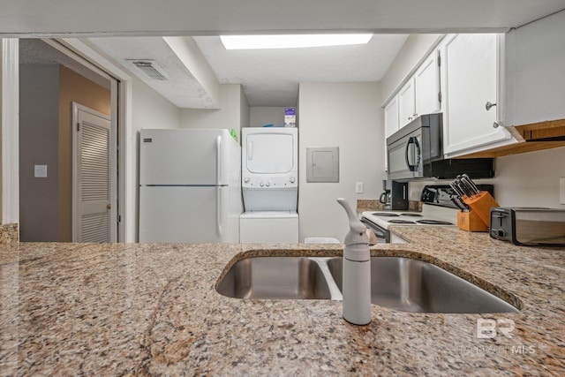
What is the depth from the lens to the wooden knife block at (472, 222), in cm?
149.5
